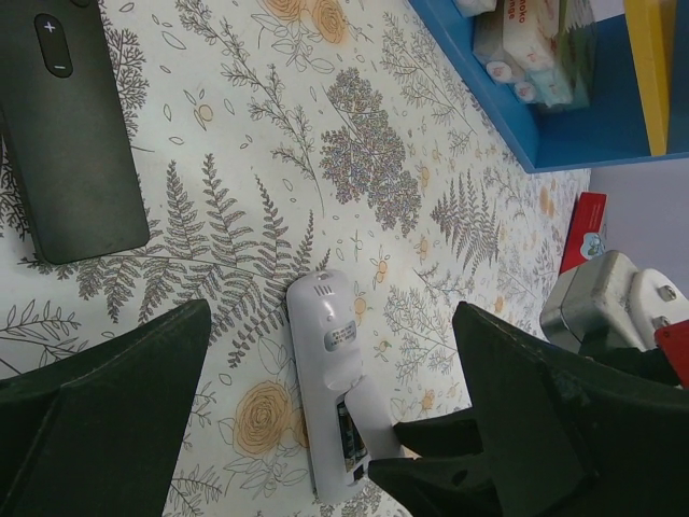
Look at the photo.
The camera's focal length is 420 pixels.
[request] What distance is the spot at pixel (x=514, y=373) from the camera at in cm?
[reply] 10.1cm
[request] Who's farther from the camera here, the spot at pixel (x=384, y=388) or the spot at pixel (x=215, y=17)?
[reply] the spot at pixel (x=384, y=388)
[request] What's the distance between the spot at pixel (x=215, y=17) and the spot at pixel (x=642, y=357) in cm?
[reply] 21.9cm
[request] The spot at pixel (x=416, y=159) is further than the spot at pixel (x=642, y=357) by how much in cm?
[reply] 21.7cm
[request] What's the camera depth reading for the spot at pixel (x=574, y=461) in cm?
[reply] 7.6cm
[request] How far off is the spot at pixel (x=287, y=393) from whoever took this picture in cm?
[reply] 24.1cm
